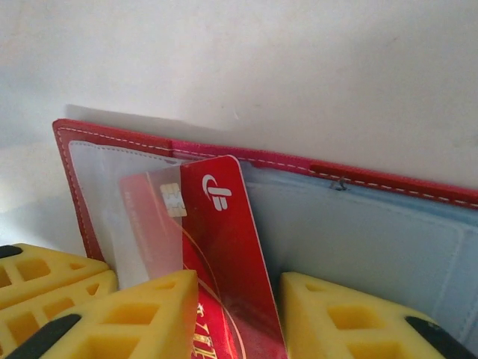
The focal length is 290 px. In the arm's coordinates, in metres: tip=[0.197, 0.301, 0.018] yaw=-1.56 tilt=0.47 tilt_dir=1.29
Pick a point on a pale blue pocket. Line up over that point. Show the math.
Pale blue pocket: pixel (373, 239)
Where the gripper would land: (241, 284)
Error right in the picture ≈ 0.035 m
Error up in the picture ≈ 0.025 m
Picture right, in the arm's axes = (cos(yaw), sin(yaw)) = (cos(-1.56), sin(-1.56)) = (0.011, -1.000)
Picture up, in the arm's axes = (-sin(yaw), cos(yaw)) = (1.000, 0.011)
Move = error right × picture right + error up × picture up = 0.035 × (0.011, -1.000) + 0.025 × (1.000, 0.011) = (0.025, -0.035) m
Goal = tip + move = (0.197, 0.301) + (0.025, -0.035) = (0.222, 0.266) m
Length of the move = √(0.025² + (-0.035)²) = 0.043 m
Lined up to begin with (within 0.02 m)? 0.043 ≥ 0.02, so no
